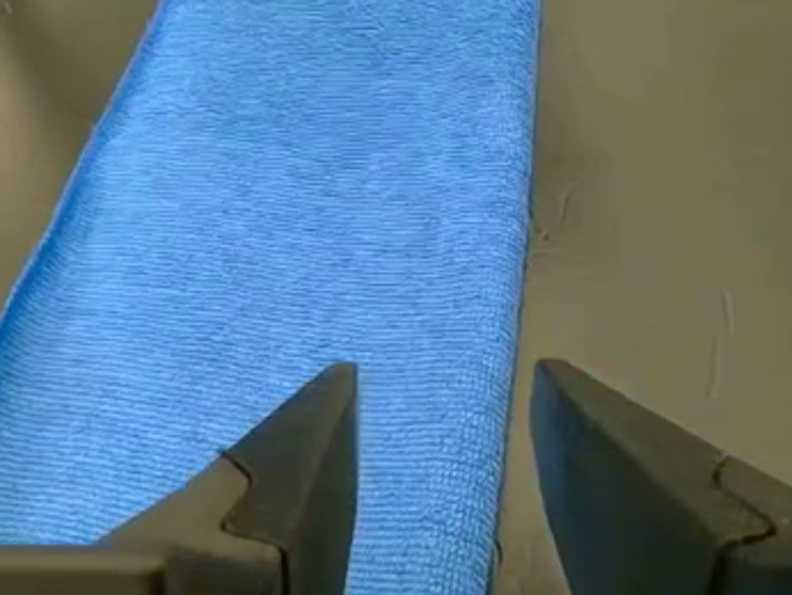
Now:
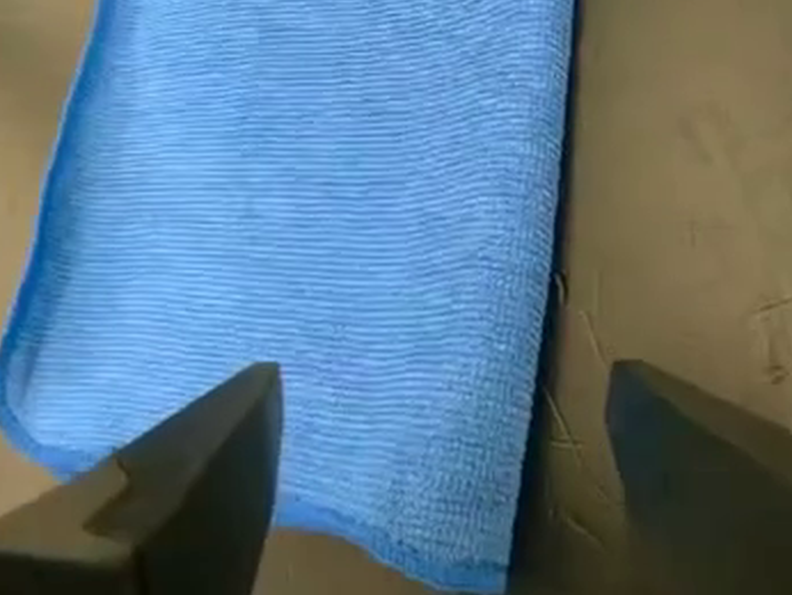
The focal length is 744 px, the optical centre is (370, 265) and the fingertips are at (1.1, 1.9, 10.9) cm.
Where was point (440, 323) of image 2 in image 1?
[395, 582]
